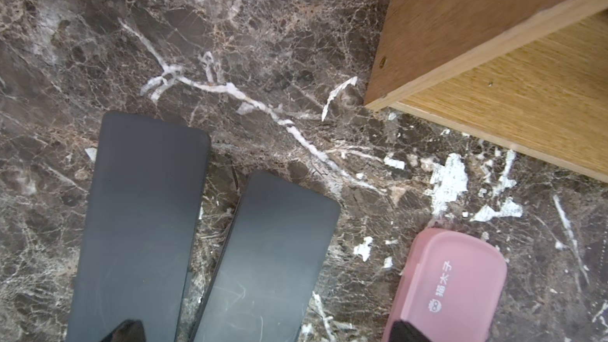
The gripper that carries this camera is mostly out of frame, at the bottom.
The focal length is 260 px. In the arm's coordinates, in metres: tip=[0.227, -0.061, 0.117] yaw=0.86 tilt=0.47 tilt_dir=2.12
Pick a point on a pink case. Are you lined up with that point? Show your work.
Pink case: pixel (451, 283)
Spot straight below the gripper: (247, 265)
Offset right in the image ≈ 0.155 m
Offset up in the image ≈ -0.022 m
Image right, in the arm's axes = (cos(yaw), sin(yaw)) = (cos(0.86), sin(0.86)) = (0.652, 0.758)
Image up, in the arm's axes = (-sin(yaw), cos(yaw)) = (-0.758, 0.652)
Move = offset right · image right + offset up · image up = 0.155 · (0.652, 0.758) + (-0.022) · (-0.758, 0.652) = (0.118, 0.103) m
New position = tip + move = (0.227, -0.061) + (0.118, 0.103) = (0.345, 0.042) m
Distance to move = √(0.118² + 0.103²) = 0.157 m
Lined up (within 0.02 m)? 0.157 ≥ 0.02, so no
